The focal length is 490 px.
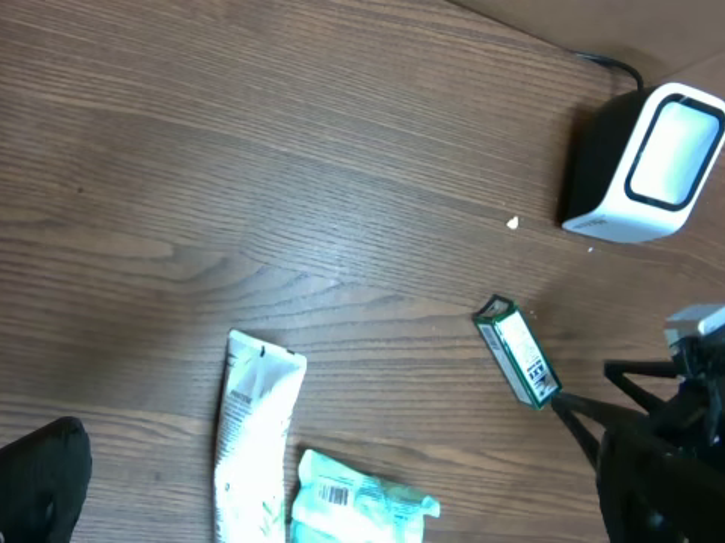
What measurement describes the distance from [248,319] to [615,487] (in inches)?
12.33

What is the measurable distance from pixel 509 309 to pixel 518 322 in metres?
0.012

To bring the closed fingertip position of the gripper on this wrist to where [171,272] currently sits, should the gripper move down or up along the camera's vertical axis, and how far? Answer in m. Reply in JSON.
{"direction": "up", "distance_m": 0.034}

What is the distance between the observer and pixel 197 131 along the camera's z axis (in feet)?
1.171

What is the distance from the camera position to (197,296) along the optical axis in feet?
1.175

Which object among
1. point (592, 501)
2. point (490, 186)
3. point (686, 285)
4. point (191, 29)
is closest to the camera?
point (191, 29)

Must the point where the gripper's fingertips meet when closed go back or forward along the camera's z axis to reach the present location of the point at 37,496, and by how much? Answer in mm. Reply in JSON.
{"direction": "back", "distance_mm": 24}

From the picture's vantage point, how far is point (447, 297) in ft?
1.400

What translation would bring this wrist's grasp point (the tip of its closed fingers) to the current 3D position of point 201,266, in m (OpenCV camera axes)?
(-0.114, -0.038, 0.264)

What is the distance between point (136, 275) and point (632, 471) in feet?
1.100

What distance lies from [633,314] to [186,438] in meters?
0.429

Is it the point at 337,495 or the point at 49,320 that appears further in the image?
the point at 337,495

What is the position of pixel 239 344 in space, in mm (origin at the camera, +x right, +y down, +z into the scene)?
(-91, 54, 355)

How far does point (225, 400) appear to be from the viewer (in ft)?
1.121

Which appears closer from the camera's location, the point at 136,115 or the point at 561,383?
the point at 136,115

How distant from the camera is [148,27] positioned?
345 millimetres

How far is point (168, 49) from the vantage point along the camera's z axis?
0.349 m

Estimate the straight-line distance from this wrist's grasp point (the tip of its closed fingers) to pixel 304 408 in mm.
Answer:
303

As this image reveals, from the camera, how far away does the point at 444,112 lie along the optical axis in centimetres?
42.3

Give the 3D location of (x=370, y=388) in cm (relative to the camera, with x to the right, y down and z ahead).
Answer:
(0.6, 9.6, 40.5)

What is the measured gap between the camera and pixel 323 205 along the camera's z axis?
39.0cm

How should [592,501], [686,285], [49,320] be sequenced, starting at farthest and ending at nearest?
[686,285] > [592,501] > [49,320]

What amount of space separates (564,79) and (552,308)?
0.213 m

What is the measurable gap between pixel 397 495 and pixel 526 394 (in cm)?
14.5

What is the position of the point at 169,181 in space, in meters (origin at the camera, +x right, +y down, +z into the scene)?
(-0.141, -0.066, 0.351)

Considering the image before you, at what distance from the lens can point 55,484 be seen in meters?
0.075

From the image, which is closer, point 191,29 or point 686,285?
point 191,29
